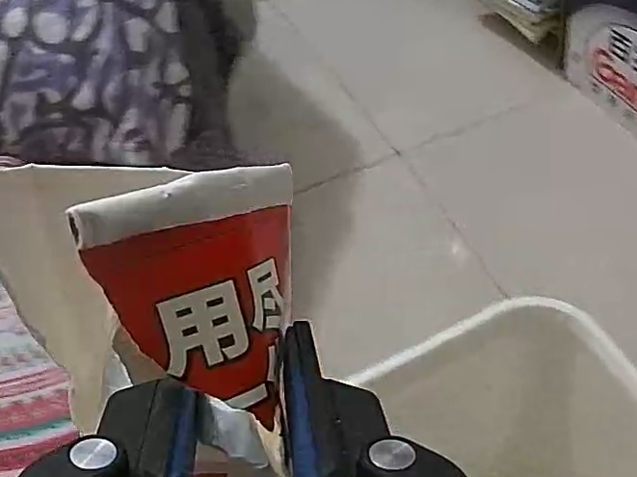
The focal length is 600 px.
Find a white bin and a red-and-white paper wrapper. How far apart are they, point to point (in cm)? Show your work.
White bin: at (522, 394), depth ~ 32.3 cm
Red-and-white paper wrapper: at (190, 259), depth ~ 10.1 cm
Gap across the image ~ 21.0 cm
Depth gap = 32.3 - 10.1 = 22.2 cm
Straight-line distance = sqrt(gap across the image**2 + depth gap**2) = sqrt(21.0**2 + 22.2**2) = 30.6 cm
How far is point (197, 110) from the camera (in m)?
0.59
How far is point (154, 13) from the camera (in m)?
0.57
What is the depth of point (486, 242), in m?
0.66
